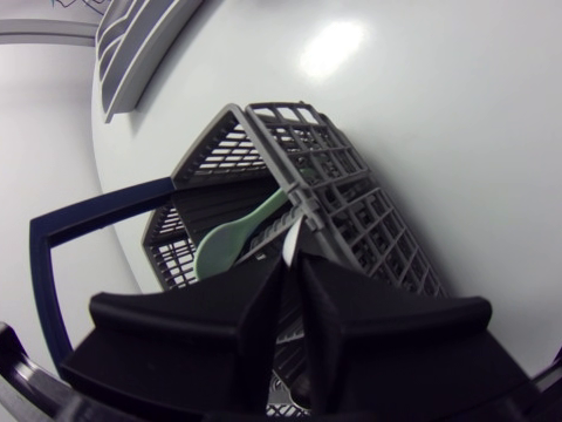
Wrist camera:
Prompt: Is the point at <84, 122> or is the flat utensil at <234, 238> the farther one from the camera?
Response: The point at <84, 122> is further.

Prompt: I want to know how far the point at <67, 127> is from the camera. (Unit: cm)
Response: About 58.9 cm.

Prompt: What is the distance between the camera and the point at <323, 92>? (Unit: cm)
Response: About 20.5 cm.

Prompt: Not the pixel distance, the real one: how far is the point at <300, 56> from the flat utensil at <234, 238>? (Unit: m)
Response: Straight line: 0.173 m.

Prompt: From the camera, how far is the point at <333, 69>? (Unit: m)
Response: I'd estimate 0.195 m.

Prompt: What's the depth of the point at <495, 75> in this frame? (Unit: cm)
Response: 12.3 cm from the camera.

